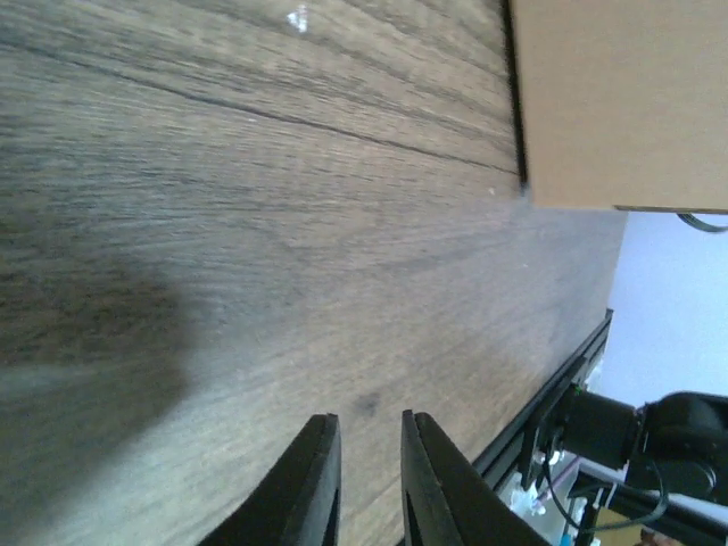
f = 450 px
Query: Let me know whether pixel (643, 297) is farther from the camera than 38 cm. (yes/no)
Result: Yes.
Query: Let me know whether pixel (444, 453) is farther from the camera than 4 cm. (yes/no)
Result: Yes.
Query: Let me know whether pixel (2, 275) is farther from the camera than 4 cm. (yes/no)
Result: Yes.
Query: Let me know whether pixel (445, 350) is farther from the camera than 34 cm. (yes/no)
Result: No.
Query: Let me know whether pixel (697, 491) is farther from the camera than 20 cm. (yes/no)
Result: Yes.
